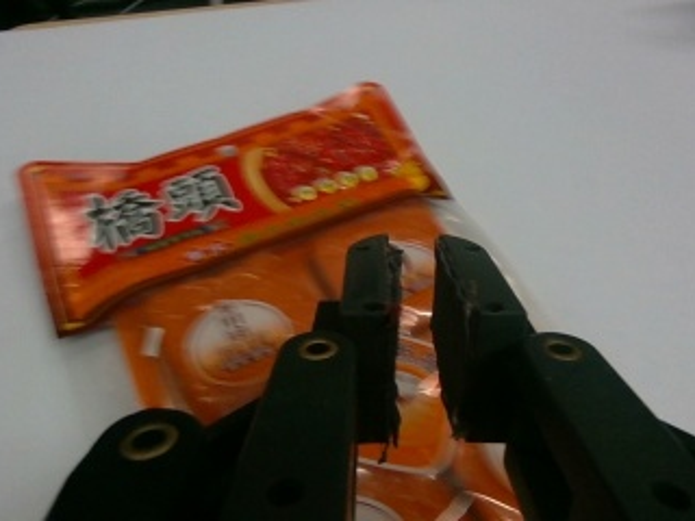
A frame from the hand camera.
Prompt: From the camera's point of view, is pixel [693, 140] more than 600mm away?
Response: No.

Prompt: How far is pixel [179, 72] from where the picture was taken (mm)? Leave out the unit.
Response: 313

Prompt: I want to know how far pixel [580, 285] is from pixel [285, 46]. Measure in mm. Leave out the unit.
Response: 261

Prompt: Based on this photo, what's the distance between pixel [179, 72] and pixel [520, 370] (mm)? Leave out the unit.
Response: 310

